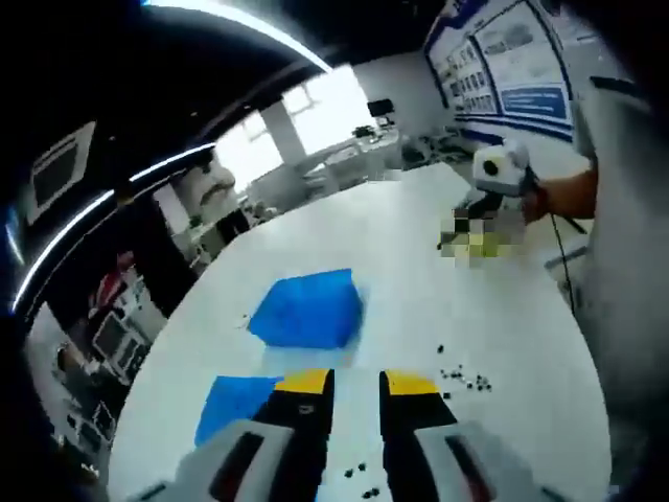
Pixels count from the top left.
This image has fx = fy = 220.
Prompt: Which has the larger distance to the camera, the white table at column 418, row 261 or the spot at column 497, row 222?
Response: white table at column 418, row 261

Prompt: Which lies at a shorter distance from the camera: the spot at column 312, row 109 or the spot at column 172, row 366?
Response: spot at column 172, row 366

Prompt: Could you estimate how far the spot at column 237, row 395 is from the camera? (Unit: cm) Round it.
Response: 25

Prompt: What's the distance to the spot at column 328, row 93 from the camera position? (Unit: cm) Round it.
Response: 324

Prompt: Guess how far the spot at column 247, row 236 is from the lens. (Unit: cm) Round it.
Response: 107

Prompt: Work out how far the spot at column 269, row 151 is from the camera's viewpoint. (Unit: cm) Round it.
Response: 396

